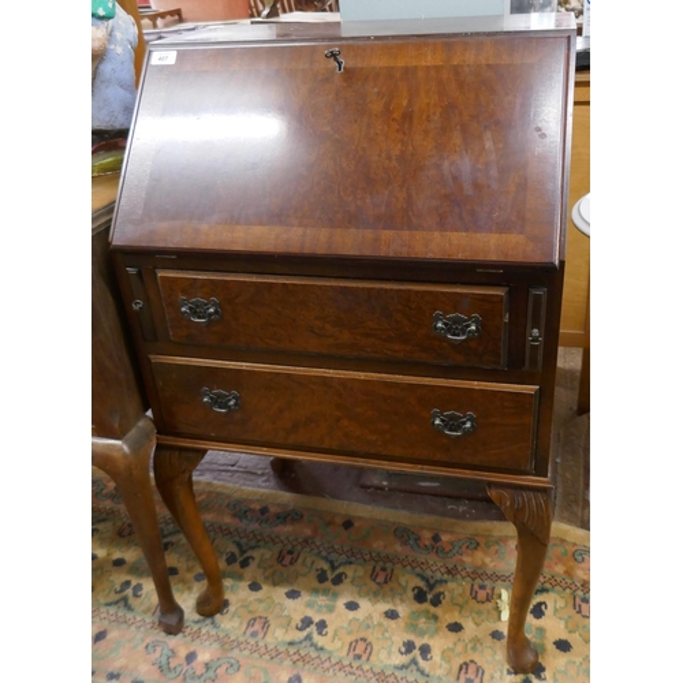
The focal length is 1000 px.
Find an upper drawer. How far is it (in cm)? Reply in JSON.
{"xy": [339, 317], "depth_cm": 168.1}
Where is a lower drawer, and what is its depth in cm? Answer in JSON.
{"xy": [350, 411], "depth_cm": 177.5}
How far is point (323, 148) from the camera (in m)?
1.66
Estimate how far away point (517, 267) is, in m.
1.55
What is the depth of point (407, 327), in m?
1.65
